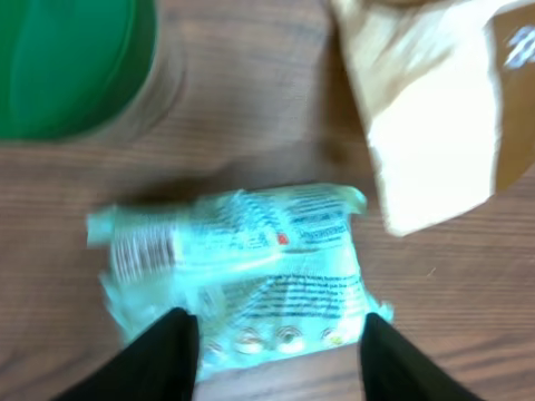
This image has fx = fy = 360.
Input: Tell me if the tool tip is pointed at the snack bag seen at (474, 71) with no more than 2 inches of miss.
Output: Nope
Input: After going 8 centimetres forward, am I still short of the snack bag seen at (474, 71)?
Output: Nope
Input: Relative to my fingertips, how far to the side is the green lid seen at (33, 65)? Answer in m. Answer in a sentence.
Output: The left/right gap between the gripper fingers and the green lid seen at (33, 65) measures 0.051 metres to the left.
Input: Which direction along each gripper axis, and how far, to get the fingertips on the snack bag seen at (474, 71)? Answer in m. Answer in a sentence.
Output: In the gripper frame, the offset from the fingertips to the snack bag seen at (474, 71) is 0.066 metres to the right, 0.058 metres up and 0.055 metres forward.
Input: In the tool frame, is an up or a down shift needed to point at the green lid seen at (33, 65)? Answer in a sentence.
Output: In gripper coordinates, pointing straight at the green lid seen at (33, 65) requires the gripper to move up.
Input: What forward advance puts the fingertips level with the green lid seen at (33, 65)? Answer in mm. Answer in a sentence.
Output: The forward distance from the fingertips along the approach axis to the green lid seen at (33, 65) is 10 millimetres.
